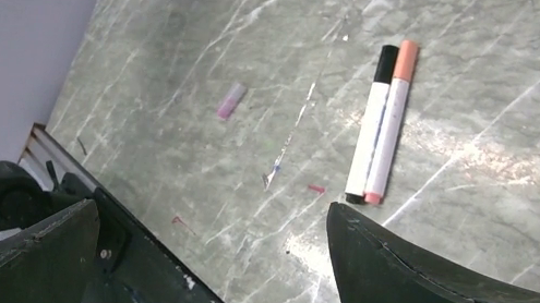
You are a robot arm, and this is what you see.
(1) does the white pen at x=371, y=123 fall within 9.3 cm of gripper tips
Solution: No.
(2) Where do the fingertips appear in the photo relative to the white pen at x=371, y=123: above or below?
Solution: Below.
